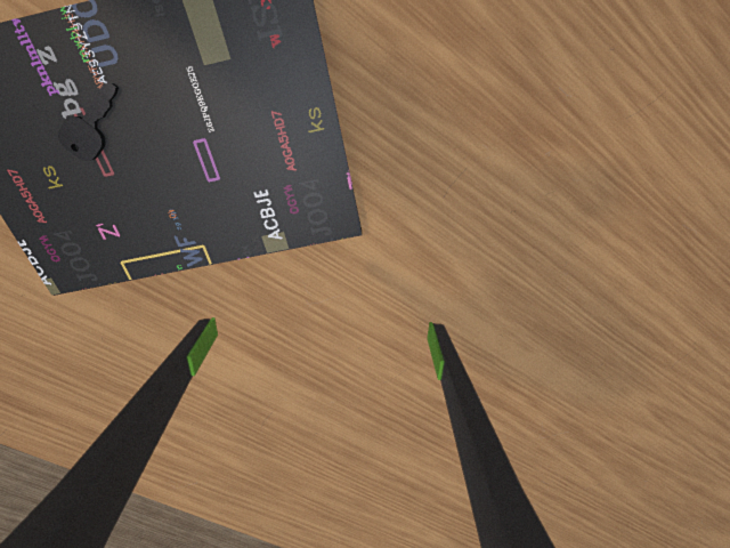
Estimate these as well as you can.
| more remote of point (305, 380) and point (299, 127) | point (305, 380) |
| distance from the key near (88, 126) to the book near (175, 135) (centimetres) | 4.2 |
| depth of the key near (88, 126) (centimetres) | 18.9 |
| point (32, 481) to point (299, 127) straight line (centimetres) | 172.0 |
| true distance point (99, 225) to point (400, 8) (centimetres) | 20.4 |
